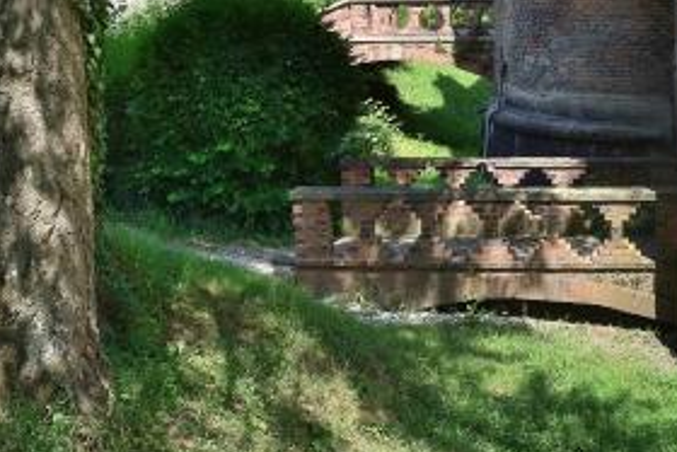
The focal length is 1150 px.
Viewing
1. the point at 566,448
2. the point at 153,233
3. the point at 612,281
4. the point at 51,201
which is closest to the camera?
the point at 51,201

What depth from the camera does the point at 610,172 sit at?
37.3ft

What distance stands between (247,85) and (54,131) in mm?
8734

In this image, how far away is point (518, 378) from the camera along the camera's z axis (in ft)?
26.1

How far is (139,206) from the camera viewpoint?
15113 mm

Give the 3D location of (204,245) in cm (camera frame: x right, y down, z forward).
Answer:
(-153, 21, 1368)

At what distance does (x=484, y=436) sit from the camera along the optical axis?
7.06 metres

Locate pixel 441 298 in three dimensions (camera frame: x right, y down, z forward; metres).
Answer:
(0.91, 0.63, 10.14)

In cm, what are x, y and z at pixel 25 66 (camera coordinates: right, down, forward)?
(-151, -78, 576)

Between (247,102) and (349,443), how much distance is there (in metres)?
8.38

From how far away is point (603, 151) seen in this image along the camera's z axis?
13.6m

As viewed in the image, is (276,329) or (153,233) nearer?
(276,329)

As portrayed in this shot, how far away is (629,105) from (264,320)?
730 cm

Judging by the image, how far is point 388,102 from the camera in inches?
714

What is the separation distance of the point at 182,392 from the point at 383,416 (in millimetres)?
1223

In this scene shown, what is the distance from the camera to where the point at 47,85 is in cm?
582

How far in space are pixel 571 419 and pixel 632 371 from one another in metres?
1.33

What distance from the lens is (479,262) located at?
994cm

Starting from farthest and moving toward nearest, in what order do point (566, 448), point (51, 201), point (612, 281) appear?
point (612, 281), point (566, 448), point (51, 201)

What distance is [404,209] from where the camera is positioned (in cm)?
1032

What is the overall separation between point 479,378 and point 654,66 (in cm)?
679

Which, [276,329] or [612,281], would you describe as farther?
[612,281]

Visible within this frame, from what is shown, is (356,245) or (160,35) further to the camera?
(160,35)
